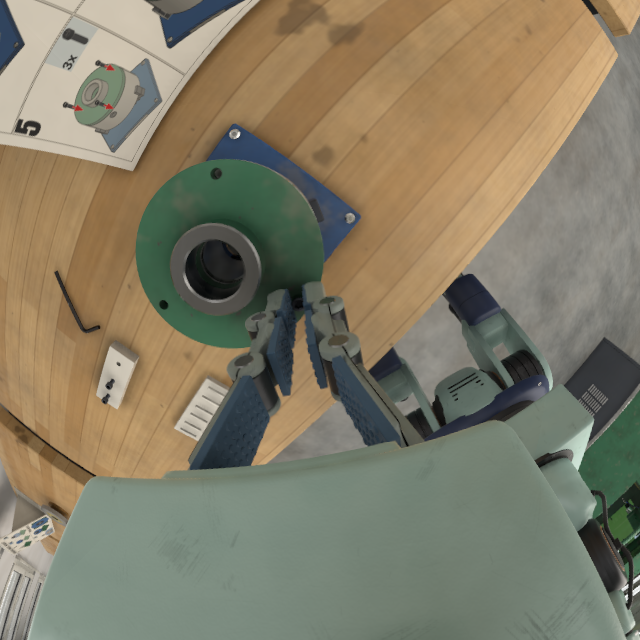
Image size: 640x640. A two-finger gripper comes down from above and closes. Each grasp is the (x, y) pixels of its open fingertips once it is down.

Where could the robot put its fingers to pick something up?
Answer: [[98, 364], [134, 388]]

